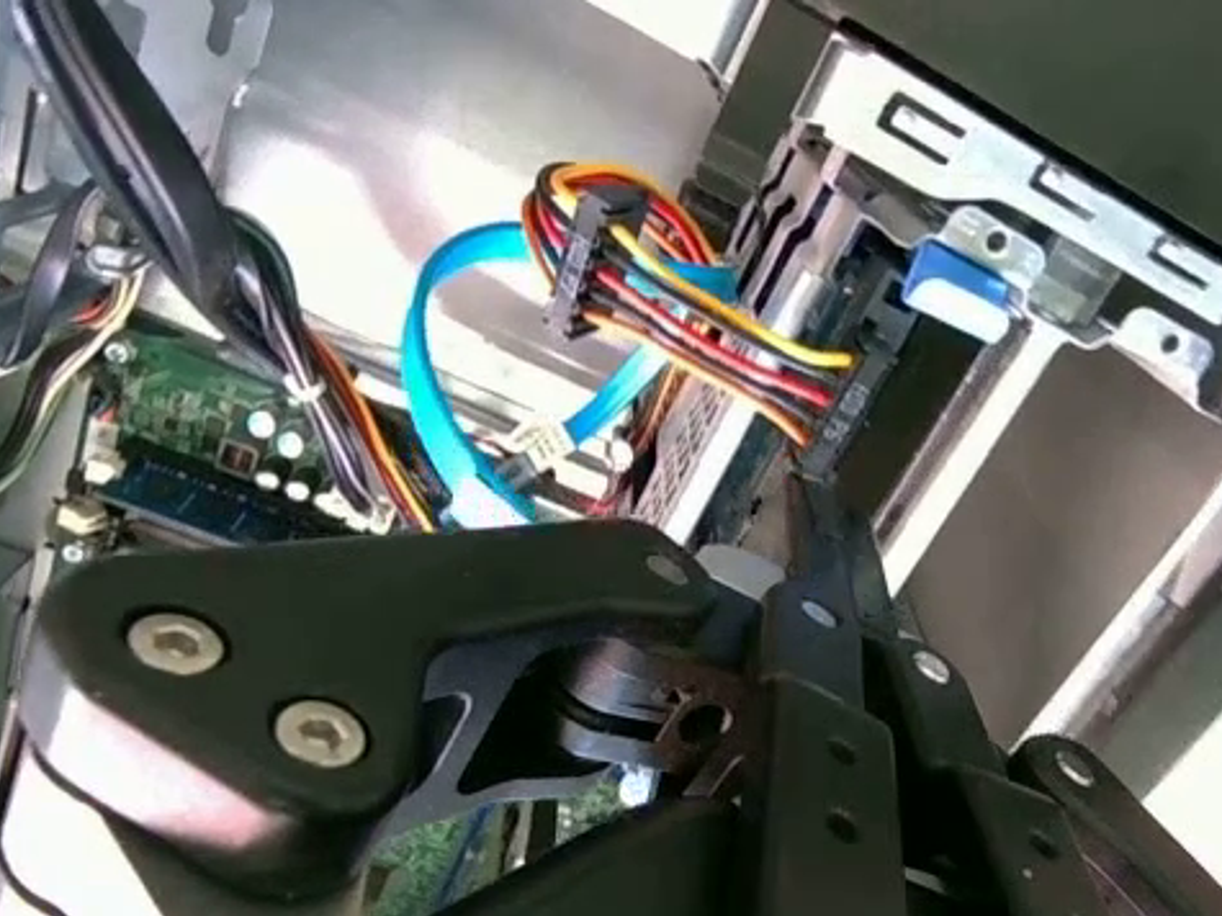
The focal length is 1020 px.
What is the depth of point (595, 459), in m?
0.293
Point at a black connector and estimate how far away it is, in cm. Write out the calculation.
Location: (605, 207)
Edges: (553, 333), (623, 186)
Size in pixels = √((623 − 553)² + (333 − 186)²) = 163 px
Real size ≈ 2.6 cm
Depth = focal length × real size ÷ size in pixels = 1020 × 2.6 ÷ 163 = 16.3 cm
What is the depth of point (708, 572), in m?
0.131
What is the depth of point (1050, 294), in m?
0.171
